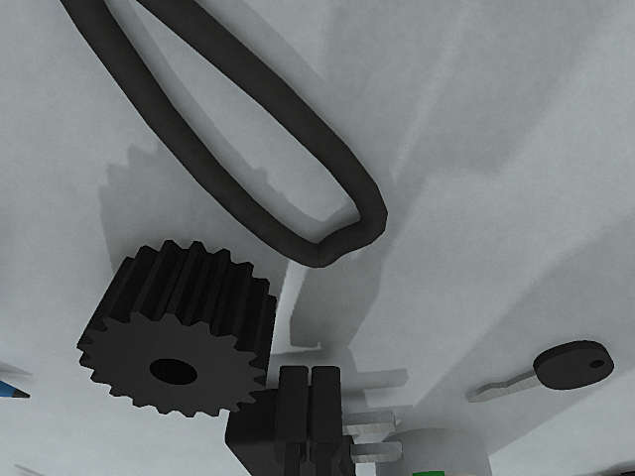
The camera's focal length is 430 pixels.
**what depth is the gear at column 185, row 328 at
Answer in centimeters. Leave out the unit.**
9.0

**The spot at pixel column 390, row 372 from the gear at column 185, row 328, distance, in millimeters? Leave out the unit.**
73

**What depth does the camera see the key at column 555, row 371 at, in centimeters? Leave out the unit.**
12.8

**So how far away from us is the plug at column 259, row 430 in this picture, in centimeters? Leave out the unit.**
13.4

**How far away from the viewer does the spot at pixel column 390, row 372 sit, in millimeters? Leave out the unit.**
137

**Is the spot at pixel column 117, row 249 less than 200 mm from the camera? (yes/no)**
Yes.

